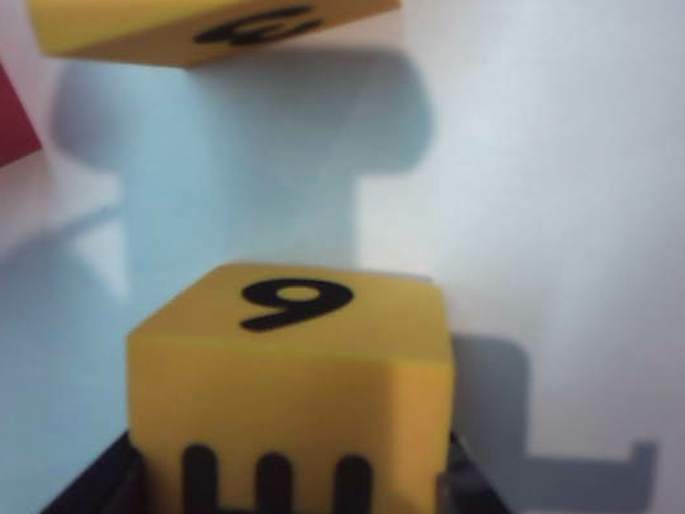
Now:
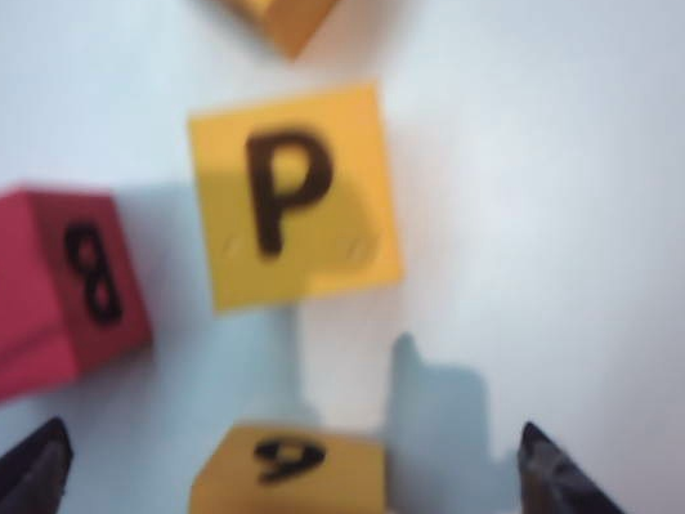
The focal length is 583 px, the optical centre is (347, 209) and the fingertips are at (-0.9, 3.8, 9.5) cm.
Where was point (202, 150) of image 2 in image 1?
out of view
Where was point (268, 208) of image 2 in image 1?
out of view
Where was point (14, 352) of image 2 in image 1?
out of view
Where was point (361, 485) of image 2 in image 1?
[411, 329]
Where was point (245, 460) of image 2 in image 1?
[229, 301]
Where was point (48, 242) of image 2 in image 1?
out of view
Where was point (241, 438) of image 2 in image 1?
[226, 276]
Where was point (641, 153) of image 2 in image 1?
out of view
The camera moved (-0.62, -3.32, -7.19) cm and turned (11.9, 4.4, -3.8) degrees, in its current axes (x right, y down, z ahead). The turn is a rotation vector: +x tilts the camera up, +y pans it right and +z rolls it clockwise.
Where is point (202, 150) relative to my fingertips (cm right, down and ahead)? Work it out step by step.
Same point in image 1: out of view, so can't triangulate
Depth by eye ≈ 15.0 cm
Right of the camera = (x - centre x) × depth / focal length = (202 - 347) × 15.0 / 583 = -3.7 cm
Down from the camera = (y - centre y) × depth / focal length = (150 - 209) × 15.0 / 583 = -1.5 cm
Offset = (right, down, depth) - fingertips = (-3.7, -1.5, 15.0) - (-0.9, 3.8, 9.5) = (-2.8, -5.3, 5.5) cm
Between the fingers? no
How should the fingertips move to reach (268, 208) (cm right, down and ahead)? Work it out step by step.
Same point in image 1: out of view, so can't triangulate
Depth by eye ≈ 14.9 cm
Right of the camera = (x - centre x) × depth / focal length = (268 - 347) × 14.9 / 583 = -2.0 cm
Down from the camera = (y - centre y) × depth / focal length = (208 - 209) × 14.9 / 583 = 0.0 cm
Offset = (right, down, depth) - fingertips = (-2.0, 0.0, 14.9) - (-0.9, 3.8, 9.5) = (-1.1, -3.8, 5.4) cm
Between the fingers? no
